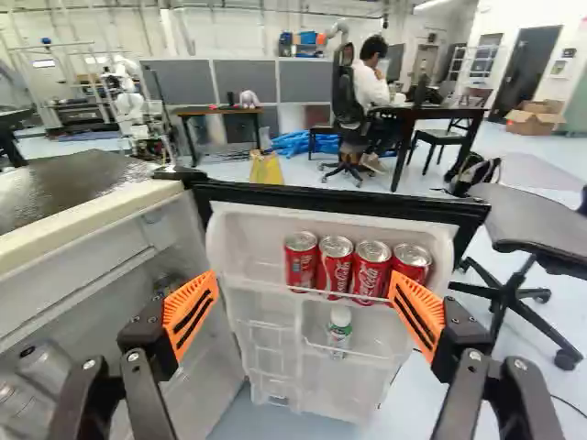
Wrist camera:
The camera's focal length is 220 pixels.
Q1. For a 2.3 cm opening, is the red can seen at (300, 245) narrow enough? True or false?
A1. False.

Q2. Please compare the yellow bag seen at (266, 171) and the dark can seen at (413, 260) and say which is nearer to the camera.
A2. The dark can.

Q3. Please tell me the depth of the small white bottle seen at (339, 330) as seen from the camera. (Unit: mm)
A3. 436 mm.

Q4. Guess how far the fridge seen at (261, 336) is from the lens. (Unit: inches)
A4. 19.5 in.

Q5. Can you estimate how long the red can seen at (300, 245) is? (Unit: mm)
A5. 93 mm.

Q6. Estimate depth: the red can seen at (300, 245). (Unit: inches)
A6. 13.8 in.

